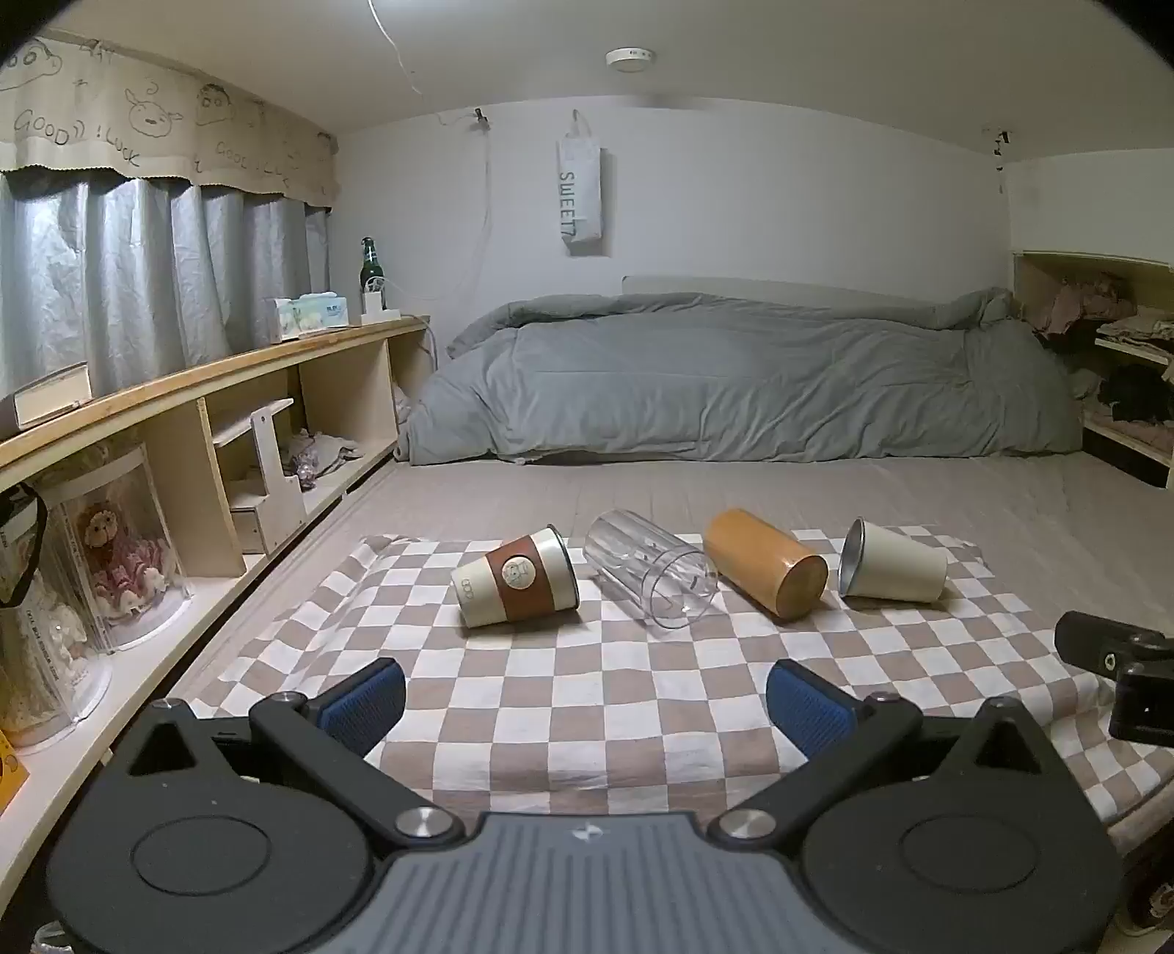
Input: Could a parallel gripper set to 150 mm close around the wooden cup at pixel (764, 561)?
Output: Yes
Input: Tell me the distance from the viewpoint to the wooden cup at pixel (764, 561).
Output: 485 mm
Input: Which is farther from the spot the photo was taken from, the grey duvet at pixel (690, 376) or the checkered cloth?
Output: The grey duvet
